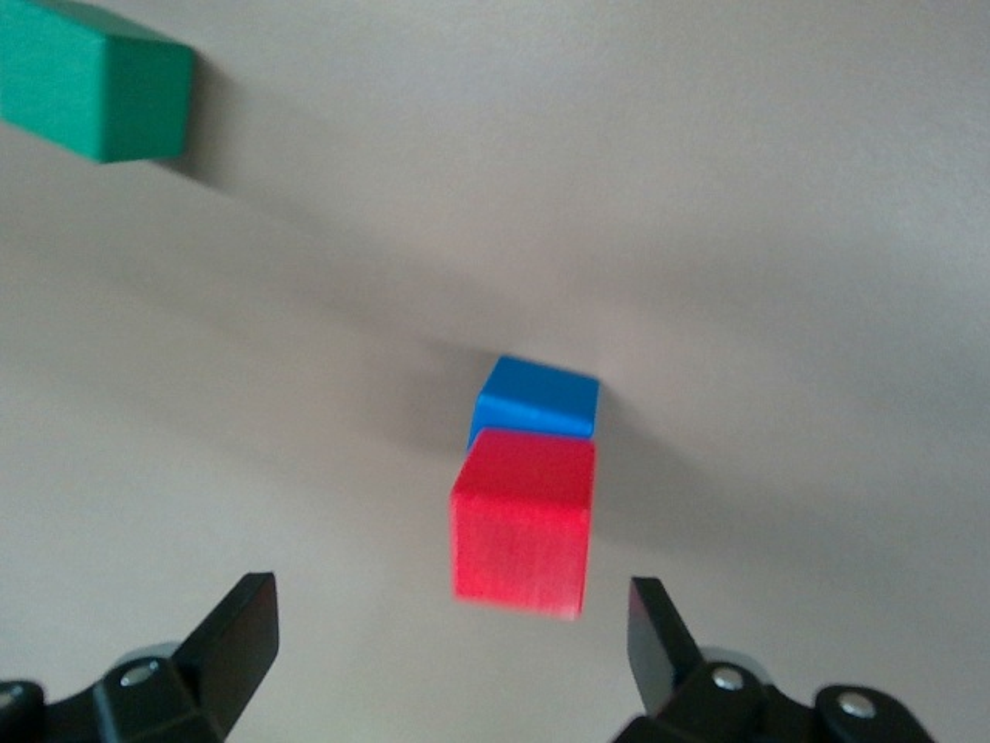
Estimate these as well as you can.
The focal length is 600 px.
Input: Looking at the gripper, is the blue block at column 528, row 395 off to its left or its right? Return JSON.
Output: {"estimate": "right"}
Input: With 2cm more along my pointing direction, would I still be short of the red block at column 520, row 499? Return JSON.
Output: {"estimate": true}
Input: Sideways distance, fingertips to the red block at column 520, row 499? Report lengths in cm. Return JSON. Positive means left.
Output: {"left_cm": -1.8}
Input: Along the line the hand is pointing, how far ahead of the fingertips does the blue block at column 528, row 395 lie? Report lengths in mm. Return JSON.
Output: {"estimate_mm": 96}
